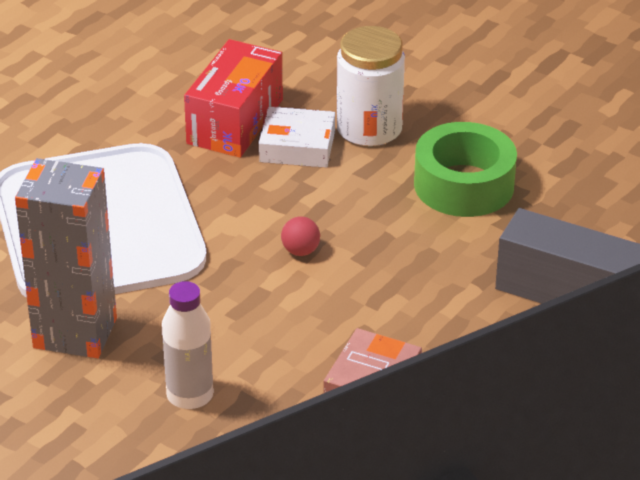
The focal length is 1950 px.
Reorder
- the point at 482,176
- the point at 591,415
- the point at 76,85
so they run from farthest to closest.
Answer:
the point at 76,85
the point at 482,176
the point at 591,415

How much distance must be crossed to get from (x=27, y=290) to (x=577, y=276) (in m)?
0.56

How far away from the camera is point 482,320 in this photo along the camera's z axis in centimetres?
205.5

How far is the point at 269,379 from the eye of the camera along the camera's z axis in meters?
1.99

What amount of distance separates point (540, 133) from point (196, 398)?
1.962 feet

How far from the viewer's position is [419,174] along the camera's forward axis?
219.3 cm

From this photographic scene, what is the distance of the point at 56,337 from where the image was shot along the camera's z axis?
6.564 feet

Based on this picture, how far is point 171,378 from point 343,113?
1.548ft

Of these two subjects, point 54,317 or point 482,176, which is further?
point 482,176

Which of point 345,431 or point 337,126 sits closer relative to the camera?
point 345,431

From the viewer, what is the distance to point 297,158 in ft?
7.38

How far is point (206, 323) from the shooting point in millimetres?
1901

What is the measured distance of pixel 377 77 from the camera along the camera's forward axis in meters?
2.22

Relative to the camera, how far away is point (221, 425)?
1.94m

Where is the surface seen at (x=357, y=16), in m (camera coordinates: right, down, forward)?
(0.048, -0.285, 2.496)

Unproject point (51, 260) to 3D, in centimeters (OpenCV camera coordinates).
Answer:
(-26.6, 2.0, 193.3)

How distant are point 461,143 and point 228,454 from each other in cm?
94.8
